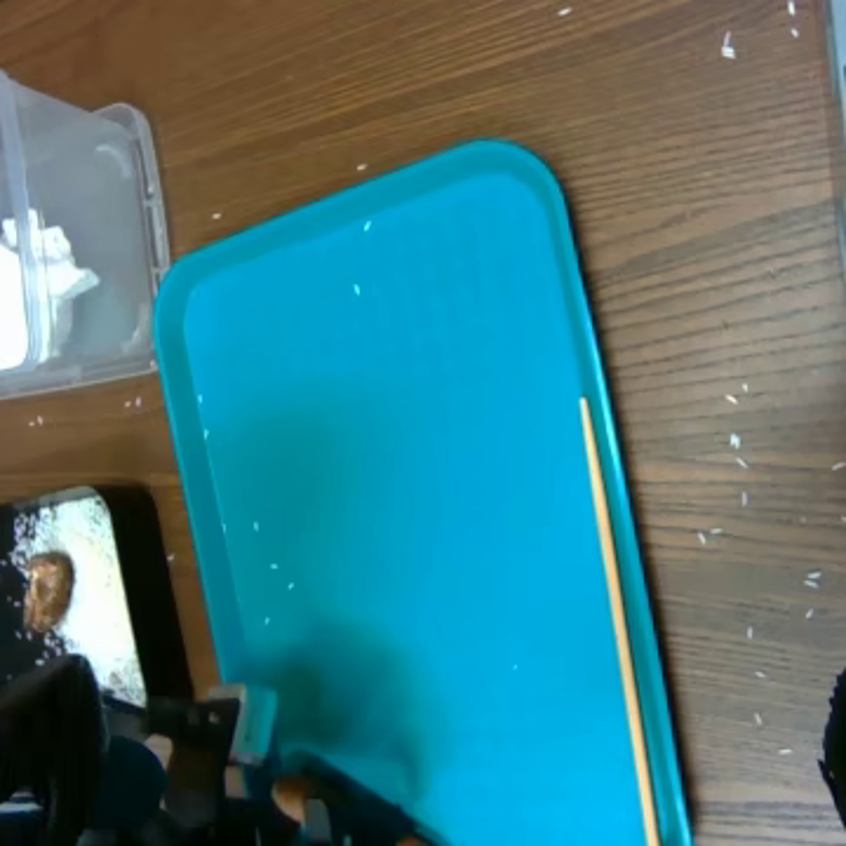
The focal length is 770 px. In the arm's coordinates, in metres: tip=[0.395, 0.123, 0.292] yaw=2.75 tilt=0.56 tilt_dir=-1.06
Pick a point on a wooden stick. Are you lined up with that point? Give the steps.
Wooden stick: at (593, 457)
Going straight down, the gripper lands at: (748, 442)
Gap right in the picture ≈ -0.074 m
Gap up in the picture ≈ -0.011 m
Picture right, in the arm's axes = (cos(yaw), sin(yaw)) = (cos(2.75), sin(2.75)) = (-0.924, 0.382)
Picture up, in the arm's axes = (-sin(yaw), cos(yaw)) = (-0.382, -0.924)
Move = gap right × picture right + gap up × picture up = -0.074 × (-0.924, 0.382) + (-0.011) × (-0.382, -0.924) = (0.073, -0.018) m
Target = tip + move = (0.395, 0.123) + (0.073, -0.018) = (0.468, 0.105) m
Length of the move = √(0.073² + (-0.018)²) = 0.075 m
Lined up (within 0.02 m)? 0.075 ≥ 0.02, so no
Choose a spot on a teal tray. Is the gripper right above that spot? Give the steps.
Teal tray: at (379, 356)
Going straight down, the gripper lands at: (748, 442)
Gap right in the picture ≈ -0.207 m
Gap up in the picture ≈ 0.040 m
Picture right, in the arm's axes = (cos(yaw), sin(yaw)) = (cos(2.75), sin(2.75)) = (-0.924, 0.382)
Picture up, in the arm's axes = (-sin(yaw), cos(yaw)) = (-0.382, -0.924)
Move = gap right × picture right + gap up × picture up = -0.207 × (-0.924, 0.382) + 0.040 × (-0.382, -0.924) = (0.176, -0.116) m
Target = tip + move = (0.395, 0.123) + (0.176, -0.116) = (0.571, 0.007) m
Length of the move = √(0.176² + (-0.116)²) = 0.211 m
Lined up (within 0.02 m)? 0.211 ≥ 0.02, so no
